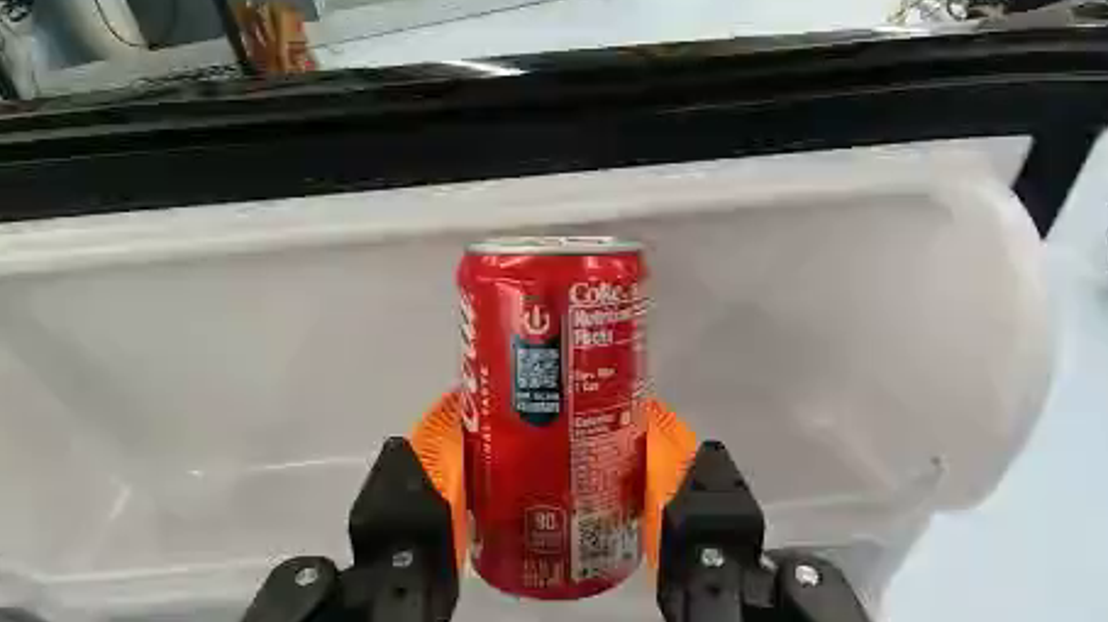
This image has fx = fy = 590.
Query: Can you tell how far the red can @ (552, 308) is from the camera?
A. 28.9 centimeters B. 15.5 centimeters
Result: B
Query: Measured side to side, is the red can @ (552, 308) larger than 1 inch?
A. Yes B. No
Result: A
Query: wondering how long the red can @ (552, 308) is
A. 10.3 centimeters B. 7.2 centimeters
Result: A
